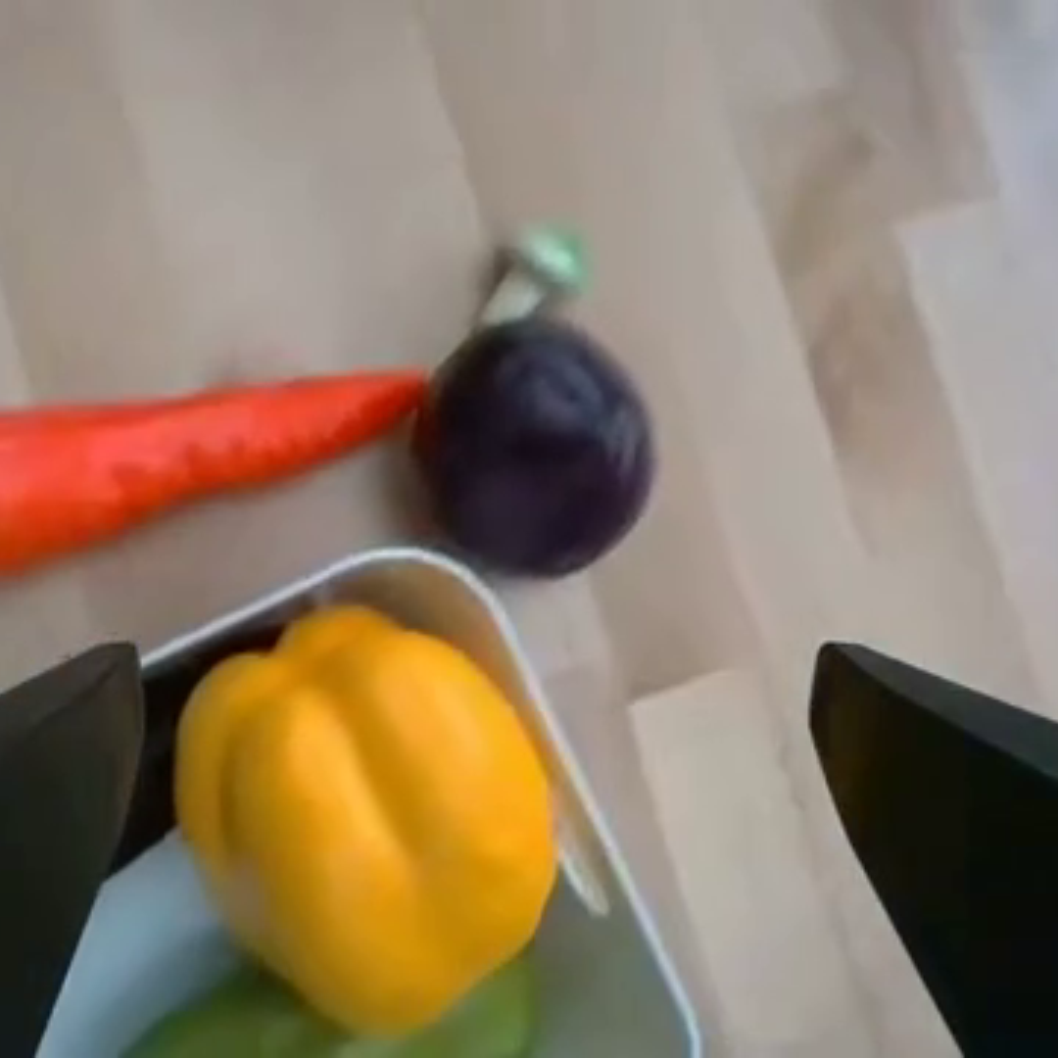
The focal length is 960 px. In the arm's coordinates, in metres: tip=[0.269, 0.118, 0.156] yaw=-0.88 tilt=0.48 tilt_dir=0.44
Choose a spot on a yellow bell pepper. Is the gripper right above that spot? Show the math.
Yellow bell pepper: pixel (362, 815)
Where the gripper would land: (401, 667)
Error right in the image ≈ -0.008 m
Error up in the image ≈ -0.027 m
Image right, in the arm's axes = (cos(yaw), sin(yaw)) = (cos(-0.88), sin(-0.88)) = (0.637, -0.771)
Image up, in the arm's axes = (-sin(yaw), cos(yaw)) = (0.771, 0.637)
Move = error right × image right + error up × image up = -0.008 × (0.637, -0.771) + (-0.027) × (0.771, 0.637) = (-0.026, -0.011) m
New position = tip + move = (0.269, 0.118) + (-0.026, -0.011) = (0.243, 0.107) m
Length of the move = √((-0.026)² + (-0.011)²) = 0.028 m
Lined up (within 0.02 m)? 0.028 ≥ 0.02, so no
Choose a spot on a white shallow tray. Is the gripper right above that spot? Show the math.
White shallow tray: pixel (603, 971)
Where the gripper would land: (401, 667)
Error right in the image ≈ 0.055 m
Error up in the image ≈ -0.074 m
Image right, in the arm's axes = (cos(yaw), sin(yaw)) = (cos(-0.88), sin(-0.88)) = (0.637, -0.771)
Image up, in the arm's axes = (-sin(yaw), cos(yaw)) = (0.771, 0.637)
Move = error right × image right + error up × image up = 0.055 × (0.637, -0.771) + (-0.074) × (0.771, 0.637) = (-0.022, -0.090) m
New position = tip + move = (0.269, 0.118) + (-0.022, -0.090) = (0.247, 0.028) m
Length of the move = √((-0.022)² + (-0.090)²) = 0.093 m
Lined up (within 0.02 m)? 0.093 ≥ 0.02, so no
